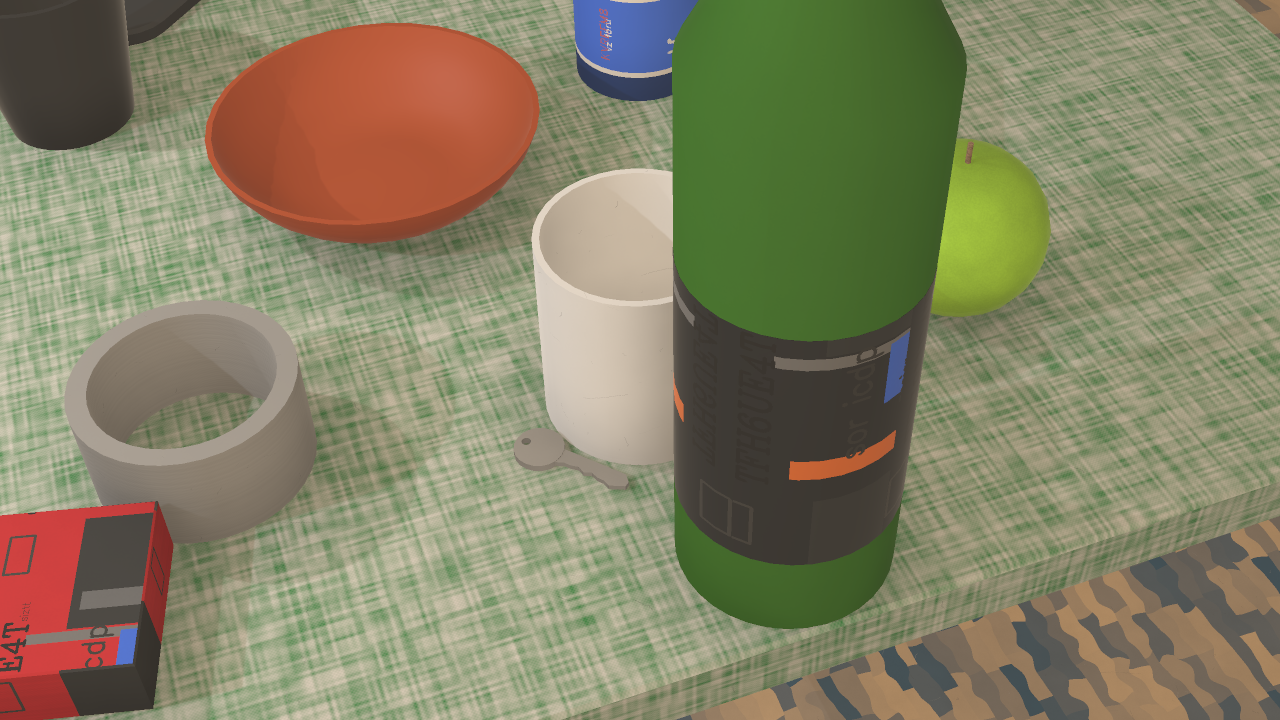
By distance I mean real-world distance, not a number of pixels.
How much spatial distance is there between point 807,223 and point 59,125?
1.632 feet

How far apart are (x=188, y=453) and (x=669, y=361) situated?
19.0cm

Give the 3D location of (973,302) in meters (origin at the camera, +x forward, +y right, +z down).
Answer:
(0.702, 0.145, -0.025)

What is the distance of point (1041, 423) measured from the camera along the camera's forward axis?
0.69m

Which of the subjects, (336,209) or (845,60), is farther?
(336,209)

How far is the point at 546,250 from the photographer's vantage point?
66.2 centimetres

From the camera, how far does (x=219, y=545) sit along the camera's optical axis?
65.2cm

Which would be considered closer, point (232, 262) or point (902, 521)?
point (902, 521)

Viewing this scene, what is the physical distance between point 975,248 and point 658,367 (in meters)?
0.15

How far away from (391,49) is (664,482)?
0.31 m

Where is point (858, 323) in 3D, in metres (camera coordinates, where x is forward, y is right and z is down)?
(0.505, 0.068, -0.011)

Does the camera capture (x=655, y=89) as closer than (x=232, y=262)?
No

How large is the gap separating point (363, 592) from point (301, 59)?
12.69 inches

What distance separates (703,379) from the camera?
1.783 ft

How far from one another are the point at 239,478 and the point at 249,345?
7.1 cm

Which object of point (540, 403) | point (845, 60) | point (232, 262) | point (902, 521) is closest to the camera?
point (845, 60)

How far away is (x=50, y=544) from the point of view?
616 mm

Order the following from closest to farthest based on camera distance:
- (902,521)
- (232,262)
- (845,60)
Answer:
(845,60), (902,521), (232,262)

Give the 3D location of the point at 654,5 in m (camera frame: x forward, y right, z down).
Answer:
(0.817, 0.007, -0.180)

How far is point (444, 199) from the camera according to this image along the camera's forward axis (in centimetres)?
79.6

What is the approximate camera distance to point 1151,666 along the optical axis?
4.340ft

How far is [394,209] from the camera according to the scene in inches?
31.18

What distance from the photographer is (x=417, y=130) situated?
83.6 cm
